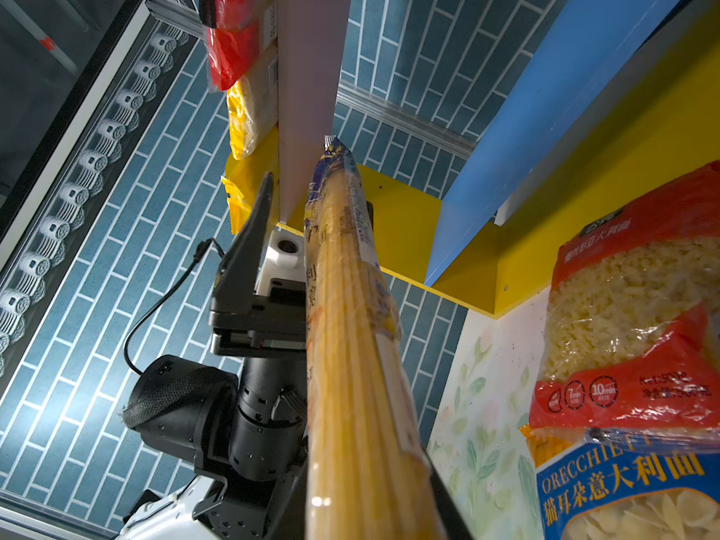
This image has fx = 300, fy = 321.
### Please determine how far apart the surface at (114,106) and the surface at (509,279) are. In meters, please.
0.906 metres

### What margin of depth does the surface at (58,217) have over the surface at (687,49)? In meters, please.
0.323 metres

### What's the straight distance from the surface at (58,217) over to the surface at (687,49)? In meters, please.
1.051 metres

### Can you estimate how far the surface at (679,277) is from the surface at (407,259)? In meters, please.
0.354 metres

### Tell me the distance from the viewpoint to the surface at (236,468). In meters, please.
0.215 metres

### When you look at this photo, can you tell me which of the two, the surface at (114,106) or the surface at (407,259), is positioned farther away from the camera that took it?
The surface at (114,106)

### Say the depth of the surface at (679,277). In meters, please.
0.210 metres

